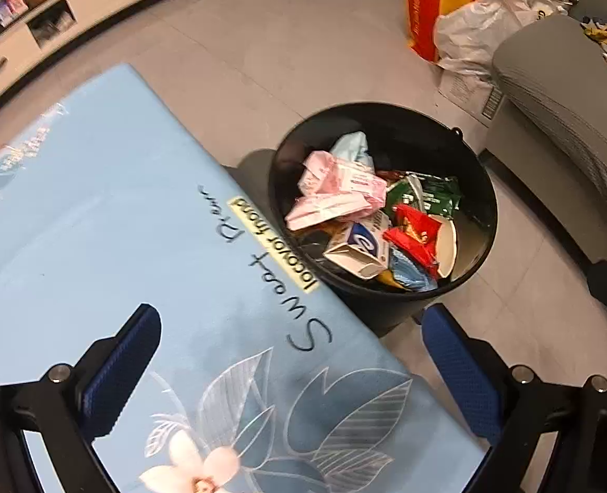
**Question:** Let me know the depth of the tablecloth at column 68, row 247. Use centimetres. Format: JSON
**Answer:** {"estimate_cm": 27}

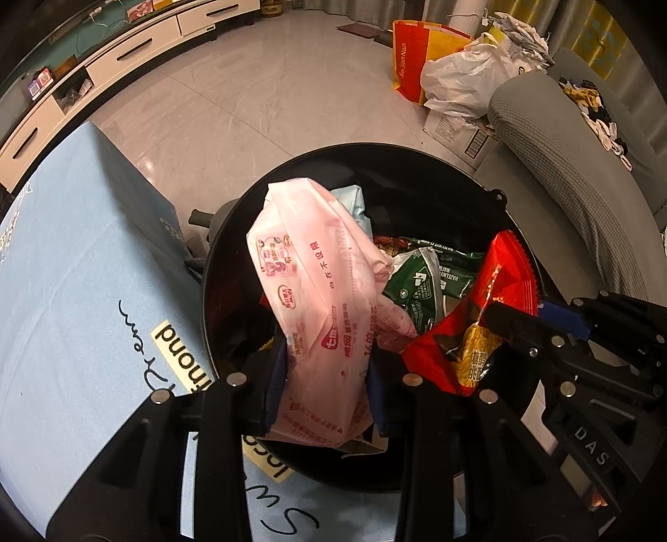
**Question:** Let me know the depth of the red-yellow bag at column 409, row 58. Use centimetres. Format: JSON
**Answer:** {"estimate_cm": 69}

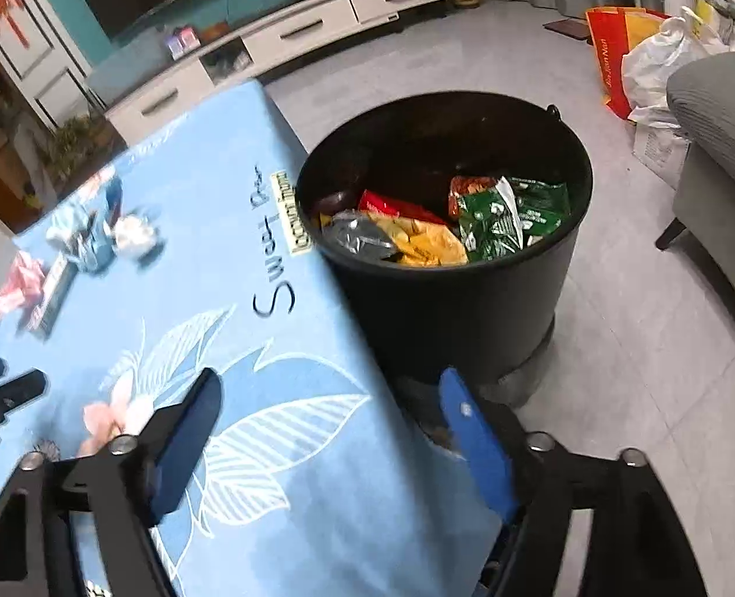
**Question:** Let me know the depth of the black bin at column 447, row 242. Use centimetres. Format: JSON
**Answer:** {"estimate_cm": 31}

